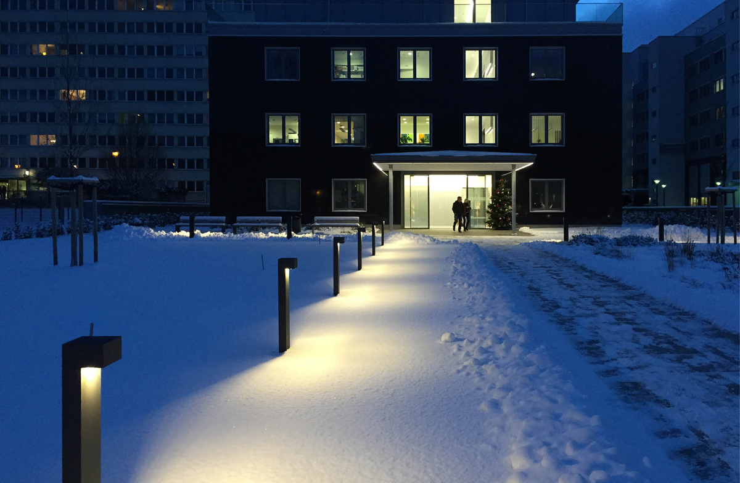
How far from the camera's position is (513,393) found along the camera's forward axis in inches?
195

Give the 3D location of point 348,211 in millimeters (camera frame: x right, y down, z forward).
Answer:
(-1205, -1729, 37438)

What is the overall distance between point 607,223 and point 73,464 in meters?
37.7

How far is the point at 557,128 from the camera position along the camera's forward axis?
37.2 metres

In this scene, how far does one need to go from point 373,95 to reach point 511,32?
8512 millimetres

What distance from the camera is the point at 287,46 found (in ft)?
122

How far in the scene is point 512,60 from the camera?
37.1 m

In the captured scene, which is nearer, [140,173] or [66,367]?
[66,367]

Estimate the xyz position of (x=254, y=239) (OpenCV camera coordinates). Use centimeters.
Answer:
(-414, -6, 2380)

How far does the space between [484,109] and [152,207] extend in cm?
2375

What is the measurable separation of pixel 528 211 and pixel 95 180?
90.5ft

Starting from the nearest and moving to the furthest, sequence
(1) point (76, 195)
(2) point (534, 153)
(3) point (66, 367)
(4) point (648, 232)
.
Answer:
(3) point (66, 367) → (1) point (76, 195) → (4) point (648, 232) → (2) point (534, 153)

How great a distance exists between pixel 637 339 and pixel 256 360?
405 centimetres

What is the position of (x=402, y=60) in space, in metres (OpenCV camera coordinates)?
(1.86, -10.21, 37.28)

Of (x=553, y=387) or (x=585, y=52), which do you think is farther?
(x=585, y=52)

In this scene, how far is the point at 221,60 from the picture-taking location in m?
37.0

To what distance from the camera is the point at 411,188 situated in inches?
1447

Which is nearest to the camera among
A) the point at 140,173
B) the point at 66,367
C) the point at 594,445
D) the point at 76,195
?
the point at 66,367

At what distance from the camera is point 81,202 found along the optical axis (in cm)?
1435

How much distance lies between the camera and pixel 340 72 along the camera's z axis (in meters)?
37.2

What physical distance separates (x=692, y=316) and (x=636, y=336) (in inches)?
65.6

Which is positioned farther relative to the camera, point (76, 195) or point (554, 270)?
point (76, 195)

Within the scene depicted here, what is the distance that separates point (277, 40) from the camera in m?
37.1
